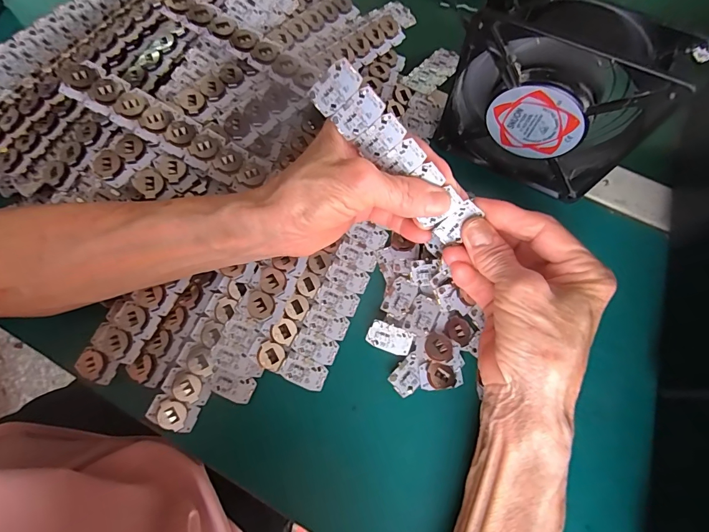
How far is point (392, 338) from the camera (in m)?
0.26
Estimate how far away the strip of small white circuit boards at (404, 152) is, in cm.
22.3
